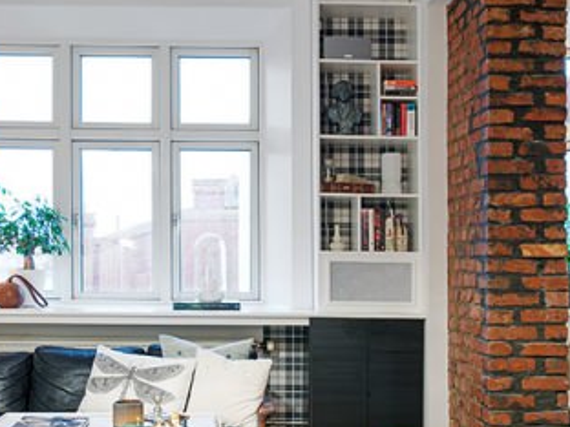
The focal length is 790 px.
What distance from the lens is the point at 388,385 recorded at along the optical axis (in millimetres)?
4586

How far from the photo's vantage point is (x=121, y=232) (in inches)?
208

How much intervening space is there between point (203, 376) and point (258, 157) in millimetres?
1824

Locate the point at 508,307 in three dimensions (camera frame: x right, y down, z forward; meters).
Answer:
(1.08, 0.46, 3.87)

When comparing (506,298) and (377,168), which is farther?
(377,168)

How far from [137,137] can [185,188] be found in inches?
18.5

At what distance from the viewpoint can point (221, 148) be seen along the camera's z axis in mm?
5401

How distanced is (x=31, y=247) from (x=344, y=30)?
7.85 feet

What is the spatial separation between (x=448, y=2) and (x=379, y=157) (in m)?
0.99

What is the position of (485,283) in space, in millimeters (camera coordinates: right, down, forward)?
(979, 352, 3927)

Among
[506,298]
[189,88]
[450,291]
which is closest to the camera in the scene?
[506,298]

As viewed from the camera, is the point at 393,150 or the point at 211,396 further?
the point at 393,150

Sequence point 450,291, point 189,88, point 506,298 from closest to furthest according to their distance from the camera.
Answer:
point 506,298
point 450,291
point 189,88

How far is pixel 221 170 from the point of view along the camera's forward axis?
17.7 ft

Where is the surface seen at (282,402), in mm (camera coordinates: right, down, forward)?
(-19, 1180, 4826)

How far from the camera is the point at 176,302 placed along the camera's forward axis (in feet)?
16.3

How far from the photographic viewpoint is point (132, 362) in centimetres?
416

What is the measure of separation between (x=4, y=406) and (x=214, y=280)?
5.37 ft

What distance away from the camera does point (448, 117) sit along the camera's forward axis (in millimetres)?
4636

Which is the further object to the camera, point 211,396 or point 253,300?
point 253,300

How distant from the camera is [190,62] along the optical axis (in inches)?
216

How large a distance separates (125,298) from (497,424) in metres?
2.57

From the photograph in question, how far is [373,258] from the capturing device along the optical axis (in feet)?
15.3
